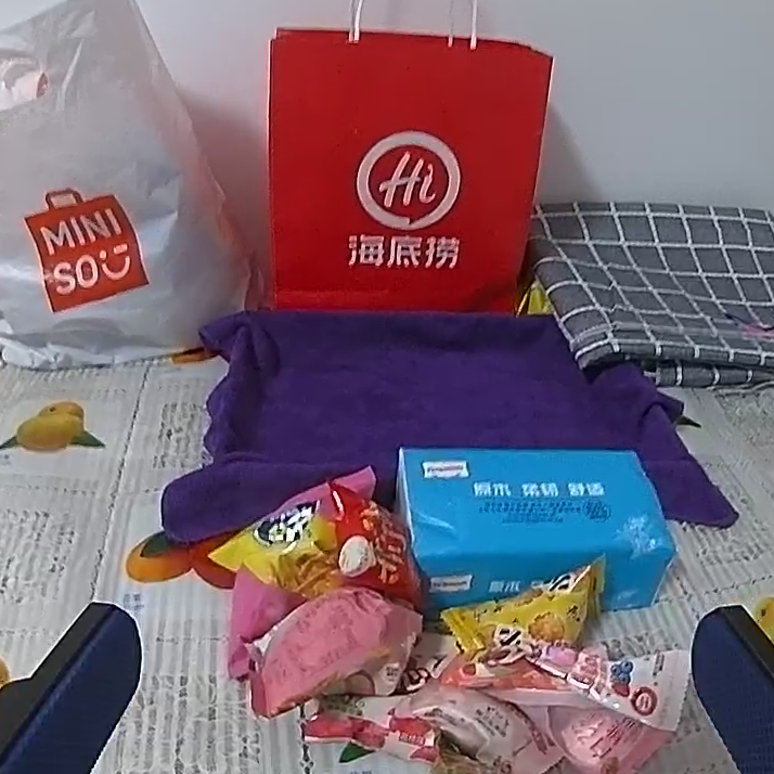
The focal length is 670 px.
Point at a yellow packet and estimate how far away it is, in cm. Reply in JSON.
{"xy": [551, 614], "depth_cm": 32.4}
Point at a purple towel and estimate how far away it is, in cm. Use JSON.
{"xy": [317, 398], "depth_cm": 52.6}
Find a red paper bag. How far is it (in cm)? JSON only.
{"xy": [401, 144], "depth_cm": 50.2}
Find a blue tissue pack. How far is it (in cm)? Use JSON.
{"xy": [497, 520], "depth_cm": 35.8}
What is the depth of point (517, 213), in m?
0.556
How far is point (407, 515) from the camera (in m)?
0.367
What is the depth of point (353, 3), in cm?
53.7
